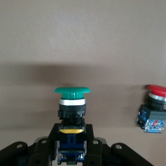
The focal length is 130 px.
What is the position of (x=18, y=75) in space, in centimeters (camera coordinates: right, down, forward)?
(-10.0, -1.1, 20.6)

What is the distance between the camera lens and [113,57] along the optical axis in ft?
0.72

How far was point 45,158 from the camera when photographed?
0.295 ft

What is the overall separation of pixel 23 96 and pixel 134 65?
0.19 metres

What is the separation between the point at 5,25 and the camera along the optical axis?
0.620 ft

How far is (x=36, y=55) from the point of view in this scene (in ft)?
0.67

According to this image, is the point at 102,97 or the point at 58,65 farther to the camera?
the point at 102,97

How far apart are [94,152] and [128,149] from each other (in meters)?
0.03

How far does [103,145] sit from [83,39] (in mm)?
152

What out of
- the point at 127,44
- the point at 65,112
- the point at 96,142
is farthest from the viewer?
the point at 127,44

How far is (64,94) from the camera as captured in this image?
5.63 inches

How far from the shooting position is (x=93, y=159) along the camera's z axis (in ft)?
0.29

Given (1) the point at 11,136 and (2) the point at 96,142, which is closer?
(2) the point at 96,142

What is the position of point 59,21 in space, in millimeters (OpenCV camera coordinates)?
(-35, -90, 197)

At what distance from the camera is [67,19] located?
0.649ft

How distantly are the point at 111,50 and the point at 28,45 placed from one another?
0.420 feet

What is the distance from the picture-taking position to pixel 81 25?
0.20 metres
